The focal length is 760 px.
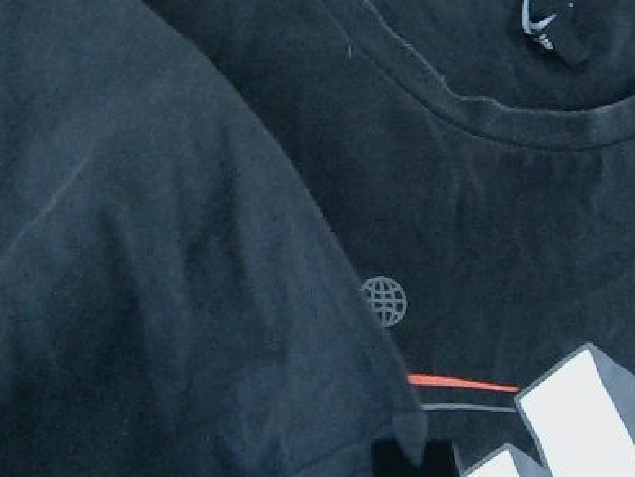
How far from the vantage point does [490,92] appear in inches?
10.84

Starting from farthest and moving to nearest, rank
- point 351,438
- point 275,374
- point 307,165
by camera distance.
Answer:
point 307,165 → point 275,374 → point 351,438

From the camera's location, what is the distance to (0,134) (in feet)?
0.77

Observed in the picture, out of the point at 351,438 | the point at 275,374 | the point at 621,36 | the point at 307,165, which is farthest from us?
the point at 621,36

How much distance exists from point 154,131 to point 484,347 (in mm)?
133

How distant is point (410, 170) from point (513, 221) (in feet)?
0.14

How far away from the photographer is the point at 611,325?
0.908 ft

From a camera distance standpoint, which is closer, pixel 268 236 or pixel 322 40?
pixel 268 236

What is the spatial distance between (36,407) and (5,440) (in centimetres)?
1.1

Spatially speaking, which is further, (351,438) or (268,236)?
(268,236)

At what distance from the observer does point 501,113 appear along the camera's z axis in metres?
0.27

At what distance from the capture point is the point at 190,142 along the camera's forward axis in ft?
0.73

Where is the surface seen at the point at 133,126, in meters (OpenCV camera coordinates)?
(-0.053, -0.033, 0.222)

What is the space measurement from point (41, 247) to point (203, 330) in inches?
1.99

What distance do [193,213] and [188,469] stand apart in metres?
0.07

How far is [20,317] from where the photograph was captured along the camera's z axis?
0.695ft

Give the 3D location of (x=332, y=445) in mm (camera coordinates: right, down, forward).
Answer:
(4, 53, 196)

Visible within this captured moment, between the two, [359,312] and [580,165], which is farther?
[580,165]

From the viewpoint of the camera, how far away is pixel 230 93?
0.22 meters

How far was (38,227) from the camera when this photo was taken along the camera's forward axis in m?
0.22

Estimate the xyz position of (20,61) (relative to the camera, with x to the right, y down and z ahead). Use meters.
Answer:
(-0.091, -0.055, 0.236)

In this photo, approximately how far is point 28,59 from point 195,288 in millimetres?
88

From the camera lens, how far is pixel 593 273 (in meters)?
0.28
